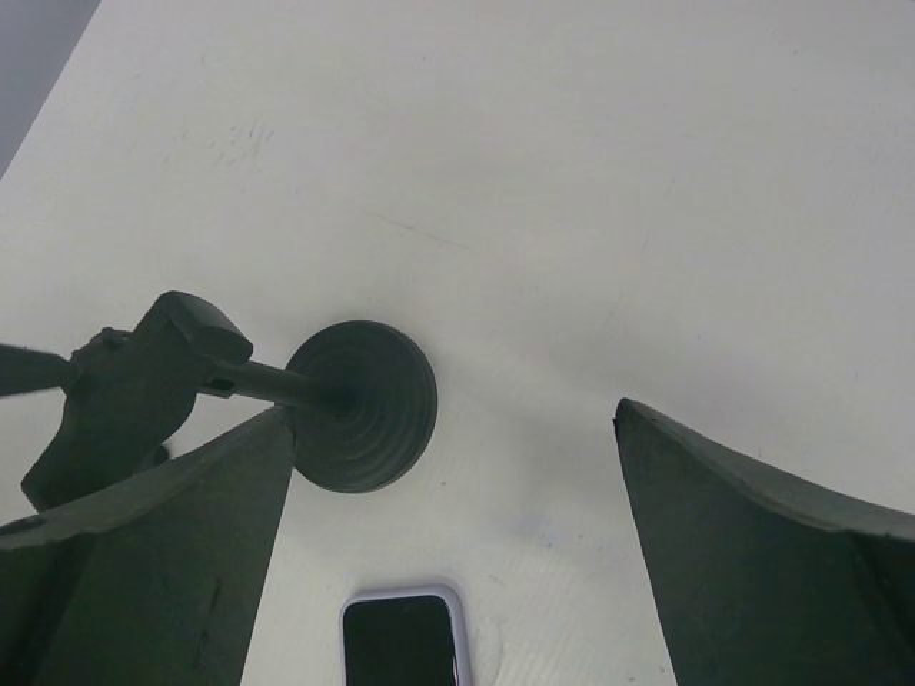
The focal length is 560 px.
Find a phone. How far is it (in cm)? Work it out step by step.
Location: (405, 636)
Endpoints: (343, 643), (464, 634)
Size in the image = √((464 − 343)² + (643 − 634)²) = 121 px
Real size ≈ 7.4 cm
Depth = focal length × real size ÷ size in the image = 560 × 7.4 ÷ 121 = 34.2 cm
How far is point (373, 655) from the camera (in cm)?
32.4
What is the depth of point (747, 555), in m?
0.083
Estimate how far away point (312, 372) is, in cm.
37.0
